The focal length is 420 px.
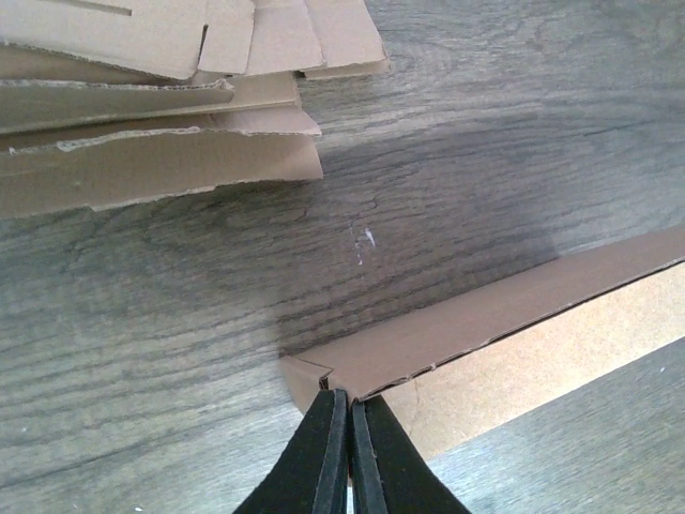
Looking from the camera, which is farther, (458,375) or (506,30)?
(506,30)

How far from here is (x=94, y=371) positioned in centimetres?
21.4

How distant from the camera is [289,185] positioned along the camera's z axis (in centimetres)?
25.5

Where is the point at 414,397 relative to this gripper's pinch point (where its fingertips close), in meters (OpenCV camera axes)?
(0.016, 0.000, 0.010)

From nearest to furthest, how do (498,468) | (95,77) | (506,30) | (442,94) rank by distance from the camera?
(95,77), (498,468), (442,94), (506,30)

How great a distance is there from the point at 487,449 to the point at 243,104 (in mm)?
255

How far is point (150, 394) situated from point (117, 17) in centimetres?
21.3

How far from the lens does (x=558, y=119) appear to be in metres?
0.310

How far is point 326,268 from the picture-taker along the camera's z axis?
0.824 feet

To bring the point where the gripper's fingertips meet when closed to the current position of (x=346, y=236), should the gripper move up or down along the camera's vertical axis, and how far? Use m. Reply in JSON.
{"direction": "up", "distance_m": 0.050}

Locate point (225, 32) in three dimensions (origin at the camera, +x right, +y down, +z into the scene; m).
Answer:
(-0.072, -0.135, 0.247)

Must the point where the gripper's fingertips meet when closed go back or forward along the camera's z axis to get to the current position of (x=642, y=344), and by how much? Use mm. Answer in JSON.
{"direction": "forward", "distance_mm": 38}

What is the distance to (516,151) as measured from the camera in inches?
11.67

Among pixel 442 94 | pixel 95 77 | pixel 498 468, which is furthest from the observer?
pixel 442 94

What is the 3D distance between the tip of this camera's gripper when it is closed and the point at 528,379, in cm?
5.6

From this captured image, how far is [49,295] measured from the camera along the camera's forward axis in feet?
0.708

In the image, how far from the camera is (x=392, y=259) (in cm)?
26.1

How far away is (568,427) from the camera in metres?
0.268

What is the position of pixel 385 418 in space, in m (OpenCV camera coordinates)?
(0.007, 0.028, 0.074)

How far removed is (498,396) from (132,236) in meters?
0.203

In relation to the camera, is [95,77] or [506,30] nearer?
[95,77]

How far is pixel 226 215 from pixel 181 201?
26 millimetres

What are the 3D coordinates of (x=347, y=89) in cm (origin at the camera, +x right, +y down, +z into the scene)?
(0.0, -11.3, 27.5)

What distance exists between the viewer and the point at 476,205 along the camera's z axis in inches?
11.08

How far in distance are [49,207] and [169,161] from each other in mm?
59

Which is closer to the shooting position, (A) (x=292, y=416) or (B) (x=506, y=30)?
(A) (x=292, y=416)

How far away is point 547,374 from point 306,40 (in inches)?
9.01
